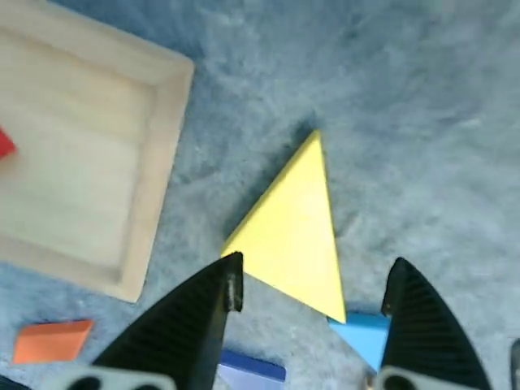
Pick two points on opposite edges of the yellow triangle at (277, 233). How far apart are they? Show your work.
Real size ≈ 4.6 cm
Endpoints: (225, 241), (332, 226)
Size in pixels = √((332 - 225)² + (241 - 226)²) = 108 px
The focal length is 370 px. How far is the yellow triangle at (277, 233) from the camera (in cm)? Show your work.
Distance from the camera = focal length · real size / size in pixels = 370 · 4.6 / 108 = 15.8 cm
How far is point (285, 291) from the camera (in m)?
0.166
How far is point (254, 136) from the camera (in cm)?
13.3
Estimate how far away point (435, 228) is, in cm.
14.8
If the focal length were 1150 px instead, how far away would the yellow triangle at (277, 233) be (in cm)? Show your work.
Distance from the camera = focal length · real size / size in pixels = 1150 · 4.6 / 108 = 49.0 cm
